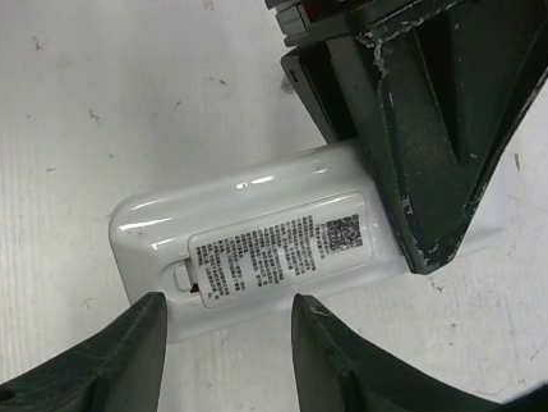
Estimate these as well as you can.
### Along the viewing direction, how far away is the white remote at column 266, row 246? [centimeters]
15.2 centimeters.

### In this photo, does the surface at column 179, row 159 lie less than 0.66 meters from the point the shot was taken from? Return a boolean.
True

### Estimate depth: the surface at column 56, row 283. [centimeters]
24.9 centimeters.

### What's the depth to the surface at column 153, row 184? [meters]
0.279 meters.

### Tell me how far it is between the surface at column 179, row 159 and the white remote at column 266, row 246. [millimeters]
150 millimeters.

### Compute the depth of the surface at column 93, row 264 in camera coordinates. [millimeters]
257 millimeters.

